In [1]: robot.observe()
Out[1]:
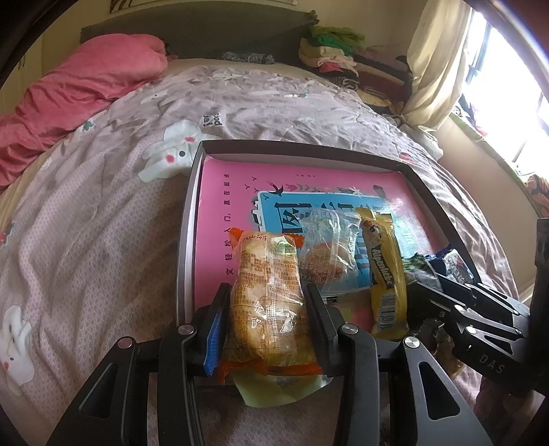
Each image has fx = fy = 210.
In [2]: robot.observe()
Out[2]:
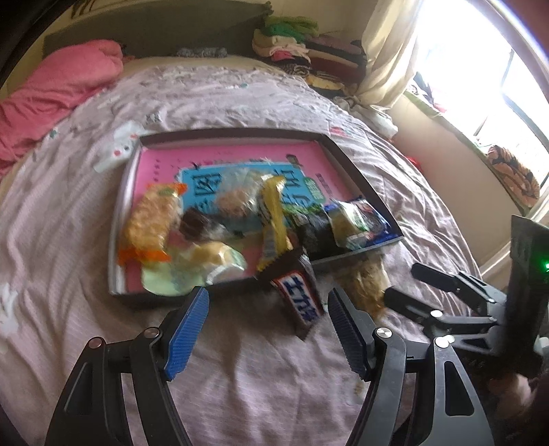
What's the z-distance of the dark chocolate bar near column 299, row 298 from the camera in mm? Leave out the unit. 148
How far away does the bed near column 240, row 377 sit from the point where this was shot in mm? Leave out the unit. 131
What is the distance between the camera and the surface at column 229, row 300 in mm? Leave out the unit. 170
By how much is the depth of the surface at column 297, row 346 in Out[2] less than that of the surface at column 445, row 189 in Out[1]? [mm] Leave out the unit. 173
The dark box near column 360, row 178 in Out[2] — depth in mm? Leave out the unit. 281
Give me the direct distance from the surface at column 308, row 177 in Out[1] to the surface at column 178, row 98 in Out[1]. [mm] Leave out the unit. 360
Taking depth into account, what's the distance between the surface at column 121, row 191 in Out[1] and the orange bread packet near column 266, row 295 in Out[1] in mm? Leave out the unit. 184
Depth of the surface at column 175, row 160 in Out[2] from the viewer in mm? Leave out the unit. 254
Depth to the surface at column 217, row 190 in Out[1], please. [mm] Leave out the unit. 201
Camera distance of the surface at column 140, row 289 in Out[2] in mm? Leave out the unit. 151
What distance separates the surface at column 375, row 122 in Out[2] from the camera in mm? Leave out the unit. 1164
